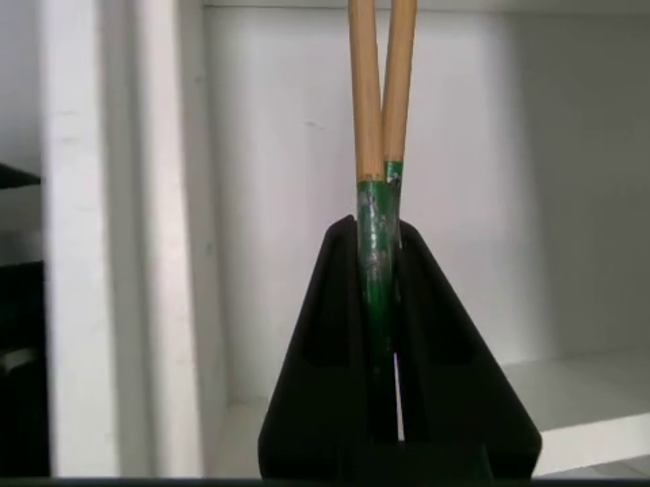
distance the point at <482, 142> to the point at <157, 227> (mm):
249
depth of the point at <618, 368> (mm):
254
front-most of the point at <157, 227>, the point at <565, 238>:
point at <157, 227>
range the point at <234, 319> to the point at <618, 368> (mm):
241
